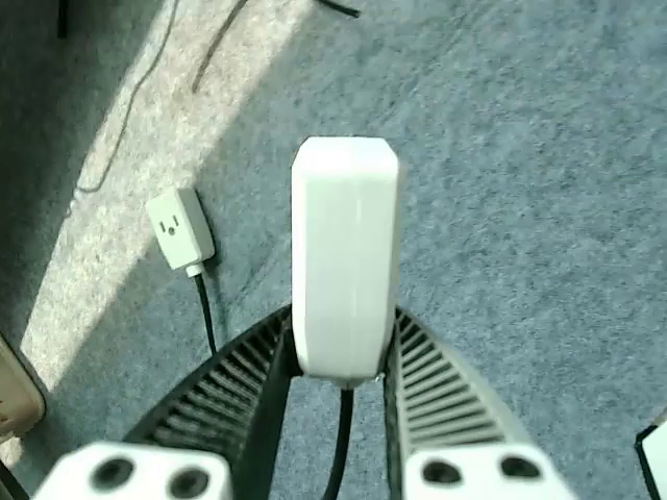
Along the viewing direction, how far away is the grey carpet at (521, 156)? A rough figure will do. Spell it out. Two hundred forty millimetres
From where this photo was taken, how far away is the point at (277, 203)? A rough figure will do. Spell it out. Two hundred ninety-four millimetres
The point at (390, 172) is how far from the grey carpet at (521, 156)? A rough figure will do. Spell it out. One hundred sixty-eight millimetres
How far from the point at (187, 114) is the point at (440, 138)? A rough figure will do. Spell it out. One hundred sixty-three millimetres
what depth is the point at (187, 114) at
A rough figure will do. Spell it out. Three hundred five millimetres
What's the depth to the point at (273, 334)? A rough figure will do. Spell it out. One hundred fourteen millimetres
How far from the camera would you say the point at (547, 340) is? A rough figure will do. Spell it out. Two hundred fifty-three millimetres
